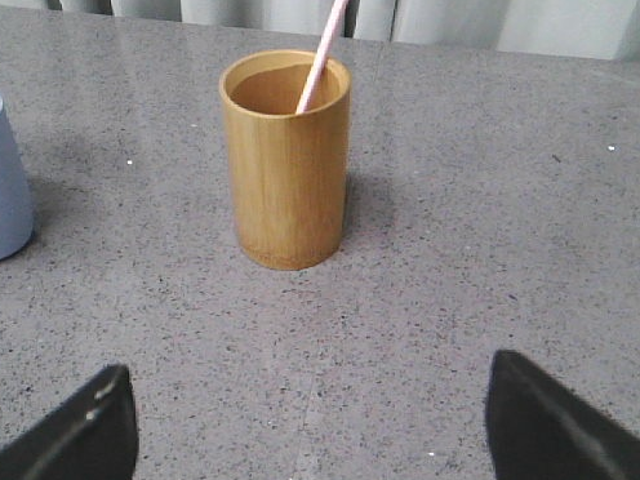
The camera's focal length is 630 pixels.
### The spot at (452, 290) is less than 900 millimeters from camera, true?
yep

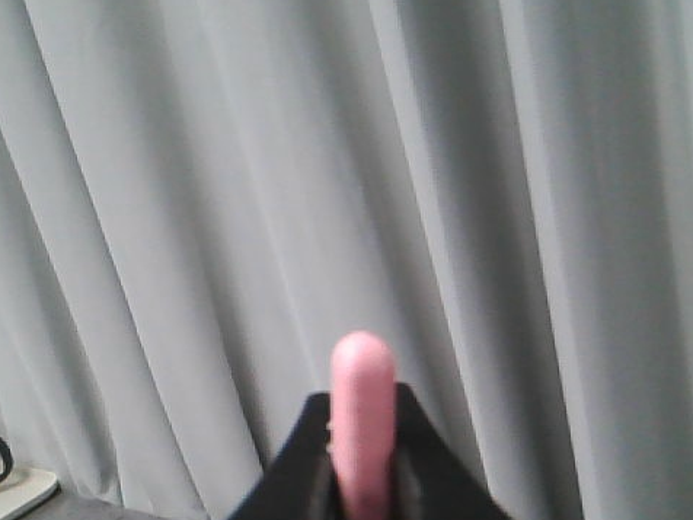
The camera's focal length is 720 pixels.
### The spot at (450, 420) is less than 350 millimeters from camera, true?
nope

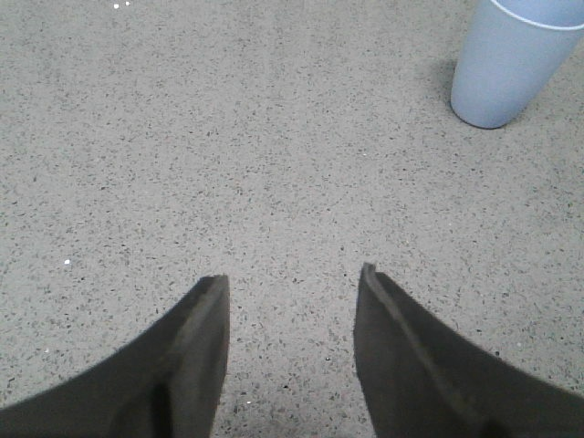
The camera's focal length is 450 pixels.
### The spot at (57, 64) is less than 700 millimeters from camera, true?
yep

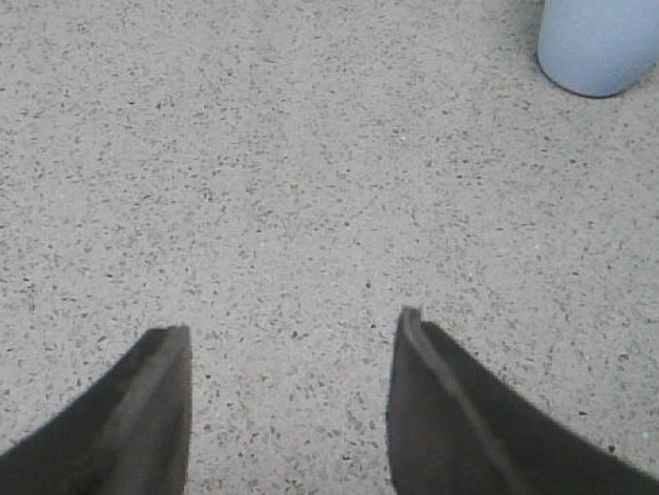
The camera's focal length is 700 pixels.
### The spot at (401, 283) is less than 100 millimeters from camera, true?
nope

